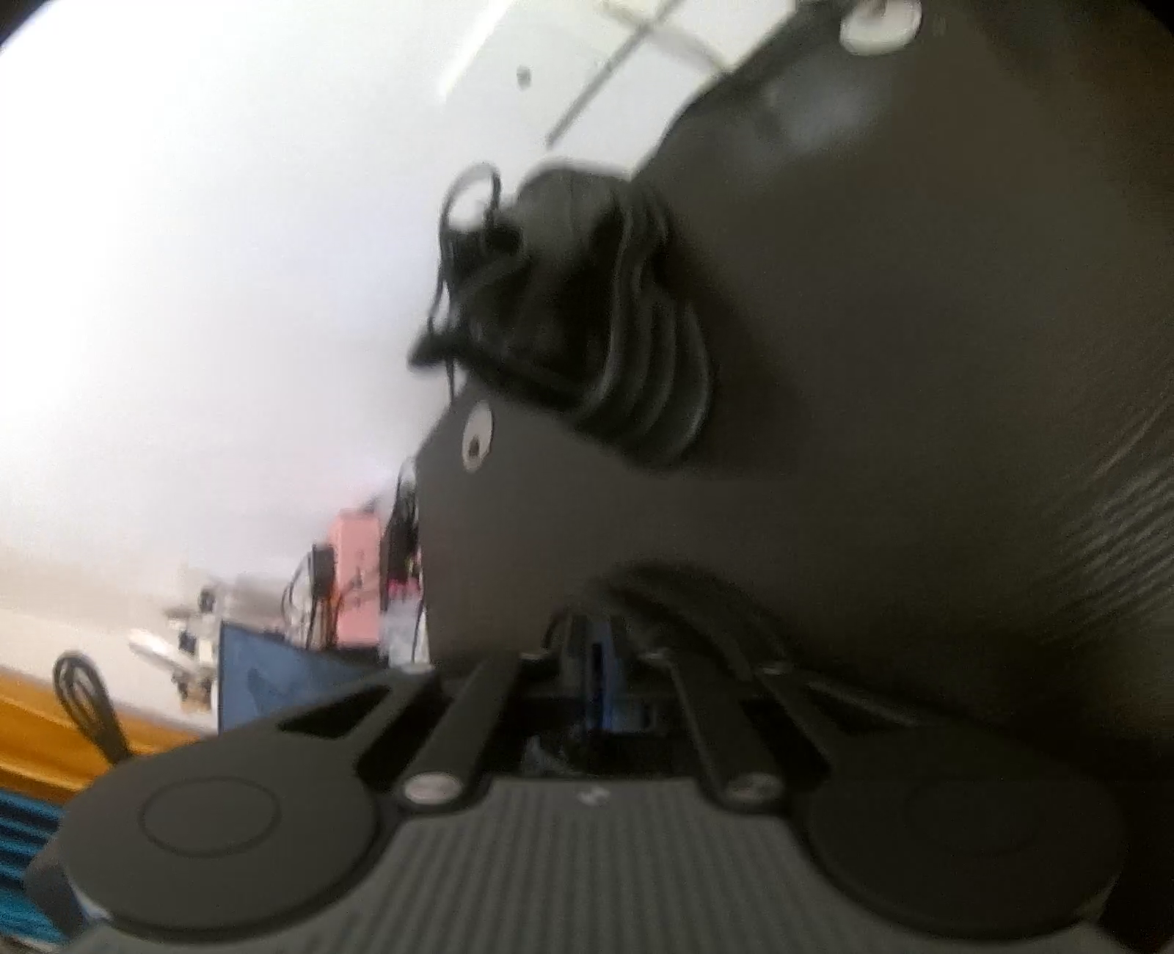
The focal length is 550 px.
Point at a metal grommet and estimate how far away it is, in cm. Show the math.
Location: (478, 428)
Edges: (471, 471), (483, 401)
Span in the image = √((483 - 471)² + (471 - 401)²) = 71 px
True span ≈ 6.8 cm
Depth = focal length × true span / span in the image = 550 × 6.8 / 71 = 52.7 cm
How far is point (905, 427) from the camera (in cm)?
19.2
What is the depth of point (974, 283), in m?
0.168
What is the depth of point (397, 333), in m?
0.495
